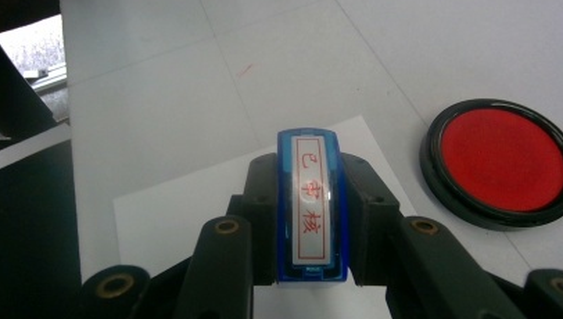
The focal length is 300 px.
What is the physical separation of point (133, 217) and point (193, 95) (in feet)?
0.27

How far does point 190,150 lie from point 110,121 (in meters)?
0.06

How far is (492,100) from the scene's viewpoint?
0.525 feet

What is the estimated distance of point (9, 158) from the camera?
219 mm

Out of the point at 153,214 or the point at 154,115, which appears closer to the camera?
the point at 153,214

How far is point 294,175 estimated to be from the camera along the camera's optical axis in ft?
0.30

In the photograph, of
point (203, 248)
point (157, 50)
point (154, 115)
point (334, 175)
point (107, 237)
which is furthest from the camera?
point (157, 50)

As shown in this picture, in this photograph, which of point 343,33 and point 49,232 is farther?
point 343,33

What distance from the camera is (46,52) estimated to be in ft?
4.11

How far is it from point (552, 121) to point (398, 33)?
4.01 inches

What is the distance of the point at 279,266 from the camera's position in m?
0.09

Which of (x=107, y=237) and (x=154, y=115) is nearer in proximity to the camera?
(x=107, y=237)

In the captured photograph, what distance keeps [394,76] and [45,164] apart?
0.24m

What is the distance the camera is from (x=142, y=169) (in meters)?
0.17

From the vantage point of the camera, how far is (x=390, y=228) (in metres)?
0.07

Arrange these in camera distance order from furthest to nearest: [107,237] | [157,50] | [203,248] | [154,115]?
[157,50], [154,115], [107,237], [203,248]

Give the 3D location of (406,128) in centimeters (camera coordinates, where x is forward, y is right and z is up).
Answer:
(17.1, 7.1, 1.8)

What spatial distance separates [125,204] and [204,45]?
11.9 centimetres

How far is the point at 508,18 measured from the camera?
0.660ft

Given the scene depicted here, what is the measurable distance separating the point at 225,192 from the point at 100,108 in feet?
0.34

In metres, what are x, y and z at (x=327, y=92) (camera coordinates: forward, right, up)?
(0.186, 0.029, 0.041)

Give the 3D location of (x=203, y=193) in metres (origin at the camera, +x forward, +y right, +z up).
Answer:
(0.163, -0.043, -0.018)

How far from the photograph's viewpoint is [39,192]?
0.19 meters
